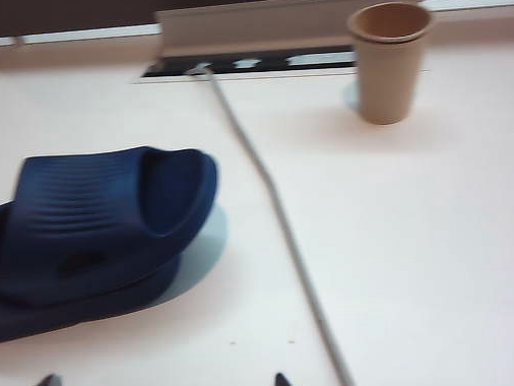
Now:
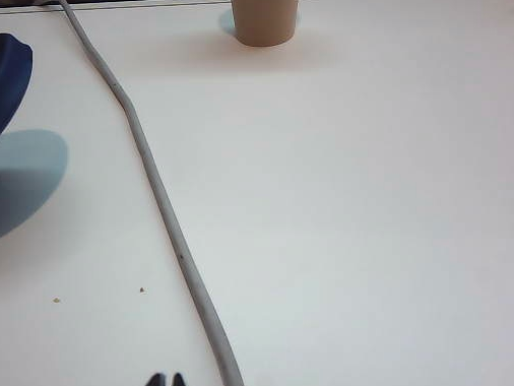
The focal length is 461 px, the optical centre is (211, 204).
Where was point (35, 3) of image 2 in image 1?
[186, 73]
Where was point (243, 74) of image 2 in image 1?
[365, 154]
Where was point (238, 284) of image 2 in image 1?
[364, 348]
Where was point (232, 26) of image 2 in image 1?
[354, 102]
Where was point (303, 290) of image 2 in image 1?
[415, 358]
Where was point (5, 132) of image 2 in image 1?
hidden
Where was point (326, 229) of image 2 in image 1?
[435, 308]
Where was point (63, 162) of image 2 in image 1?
[225, 230]
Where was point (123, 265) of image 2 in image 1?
[278, 323]
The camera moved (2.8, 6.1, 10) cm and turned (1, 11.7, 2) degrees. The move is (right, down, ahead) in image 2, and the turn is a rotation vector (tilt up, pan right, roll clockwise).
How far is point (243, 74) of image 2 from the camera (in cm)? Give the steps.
Match in image 1: (365, 154)
Lens distortion: small
With the camera's turn undone = (365, 154) rotated by (-1, -11.7, -2) degrees = (264, 161)
Shift in y = 161 − 74 = 87 px
Pixels from centre = 161 − 204 = -43 px
Depth = (focal length × move down − pixels from centre × move ahead) ÷ shift = (461 × 6.1 − (-43) × 10) ÷ 87 = (2812.1 − (-430)) ÷ 87 = 3242.1 ÷ 87 = 37.3 cm
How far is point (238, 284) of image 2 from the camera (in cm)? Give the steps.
Match in image 1: (364, 348)
Lens distortion: small
With the camera's turn undone = (364, 348) rotated by (-1, -11.7, -2) degrees = (270, 346)
Shift in y = 346 − 284 = 62 px
Pixels from centre = 346 − 204 = 142 px
Depth = (focal length × move down − pixels from centre × move ahead) ÷ shift = (461 × 6.1 − 142 × 10) ÷ 62 = (2812.1 − 1420) ÷ 62 = 1392.1 ÷ 62 = 22.5 cm
